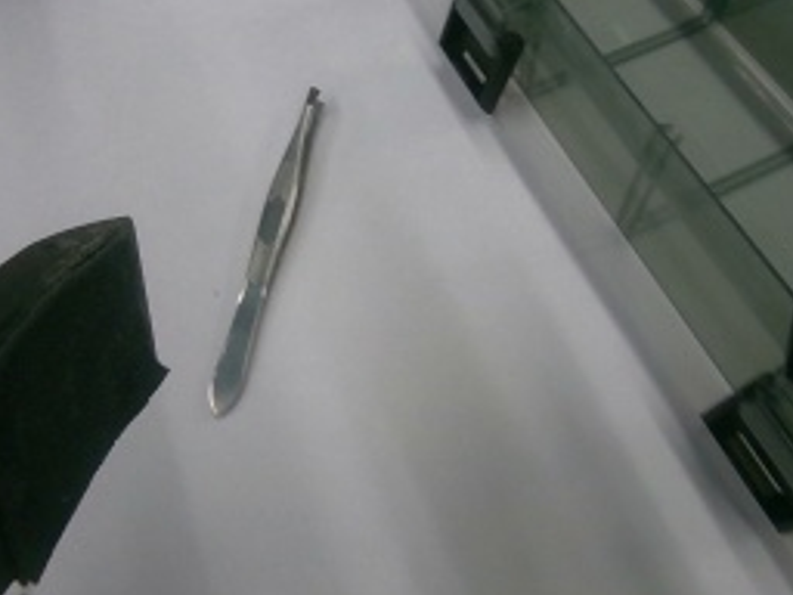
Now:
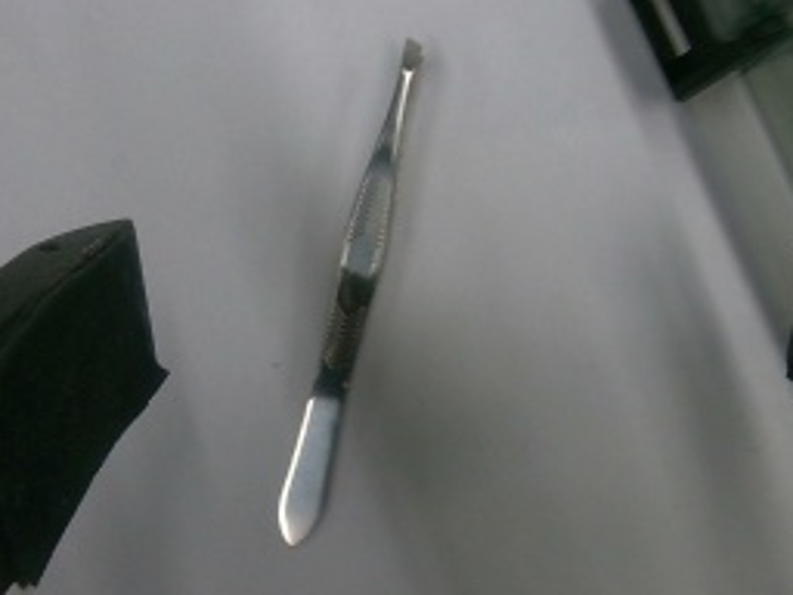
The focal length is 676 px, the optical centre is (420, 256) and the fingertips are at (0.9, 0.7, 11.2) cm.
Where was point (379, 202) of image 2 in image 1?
[290, 180]
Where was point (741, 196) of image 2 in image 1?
[541, 173]
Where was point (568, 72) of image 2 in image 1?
[418, 106]
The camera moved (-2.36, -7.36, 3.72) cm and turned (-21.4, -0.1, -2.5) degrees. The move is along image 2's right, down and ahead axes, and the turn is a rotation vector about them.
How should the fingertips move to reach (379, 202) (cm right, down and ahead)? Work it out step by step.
Match in image 1: (290, 180)
Lens distortion: small
Without the rotation = (290, 180) rotated by (21.4, 0.1, 2.5) degrees = (285, -107)
Disparity in y = -107 - 202 = -309 px
Pixels from centre = -107 - 256 = -363 px
Depth = (focal length × move down - pixels from centre × move ahead) / disparity = (676 × (-7.36) - (-363) × 3.72) / (-309) = (-4975.36 - (-1350.36)) / (-309) = -3625 / (-309) = 11.7 cm
Right of the camera = (x - centre x) × depth / focal length = (379 - 420) × 11.7 / 676 = -0.7 cm
Down from the camera = (y - centre y) × depth / focal length = (202 - 256) × 11.7 / 676 = -0.9 cm
From the fingertips = (right, down, depth) - fingertips = (-0.7, -0.9, 11.7) - (0.9, 0.7, 11.2) = (-1.6, -1.6, 0.5) cm
Between the fingers? maybe
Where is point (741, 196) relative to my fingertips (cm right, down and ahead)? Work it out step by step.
Match in image 1: (541, 173)
Lens distortion: small
Without the rotation = (541, 173) rotated by (21.4, 0.1, 2.5) degrees = (568, -103)
Disparity in y = -103 - 196 = -299 px
Pixels from centre = -103 - 256 = -359 px
Depth = (focal length × move down - pixels from centre × move ahead) / disparity = (676 × (-7.36) - (-359) × 3.72) / (-299) = (-4975.36 - (-1335.48)) / (-299) = -3639.88 / (-299) = 12.2 cm
Right of the camera = (x - centre x) × depth / focal length = (741 - 420) × 12.2 / 676 = 5.8 cm
Down from the camera = (y - centre y) × depth / focal length = (196 - 256) × 12.2 / 676 = -1.1 cm
From the fingertips = (right, down, depth) - fingertips = (5.8, -1.1, 12.2) - (0.9, 0.7, 11.2) = (4.9, -1.8, 1.0) cm
Between the fingers? maybe
